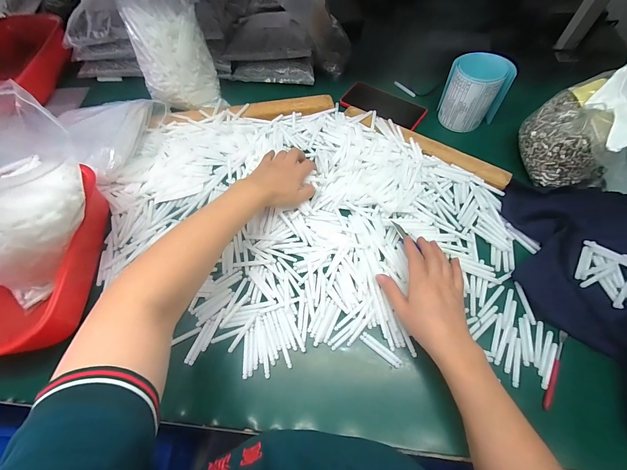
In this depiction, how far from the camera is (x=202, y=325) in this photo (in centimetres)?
39.2

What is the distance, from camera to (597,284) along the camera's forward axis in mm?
388

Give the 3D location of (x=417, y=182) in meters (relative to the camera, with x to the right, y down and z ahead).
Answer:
(0.175, -0.089, 0.482)

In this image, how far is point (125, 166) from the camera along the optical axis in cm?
51.7

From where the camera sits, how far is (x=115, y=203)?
0.493m

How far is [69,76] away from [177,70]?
396 mm

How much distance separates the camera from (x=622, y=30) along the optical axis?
0.668 metres

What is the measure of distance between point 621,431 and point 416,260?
0.281 metres

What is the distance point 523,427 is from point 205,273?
0.360 metres

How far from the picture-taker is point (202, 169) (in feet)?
1.711

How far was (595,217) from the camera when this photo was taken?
42.0 cm

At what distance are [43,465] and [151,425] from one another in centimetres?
6.2

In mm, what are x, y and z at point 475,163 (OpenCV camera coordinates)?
(284, -126, 498)

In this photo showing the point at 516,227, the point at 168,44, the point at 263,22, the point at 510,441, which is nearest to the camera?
the point at 510,441

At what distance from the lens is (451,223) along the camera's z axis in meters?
0.451

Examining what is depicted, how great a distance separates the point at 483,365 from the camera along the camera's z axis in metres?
0.297

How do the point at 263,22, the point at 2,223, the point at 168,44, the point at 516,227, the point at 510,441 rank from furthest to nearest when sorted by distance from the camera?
the point at 263,22, the point at 168,44, the point at 516,227, the point at 2,223, the point at 510,441

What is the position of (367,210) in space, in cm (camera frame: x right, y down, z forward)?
(8.7, -3.9, 46.2)

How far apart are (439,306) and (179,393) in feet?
1.095

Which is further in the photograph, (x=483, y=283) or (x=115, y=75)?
(x=115, y=75)

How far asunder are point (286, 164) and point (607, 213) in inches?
18.94

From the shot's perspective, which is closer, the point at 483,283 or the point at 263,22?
the point at 483,283

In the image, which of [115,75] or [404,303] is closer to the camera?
[404,303]
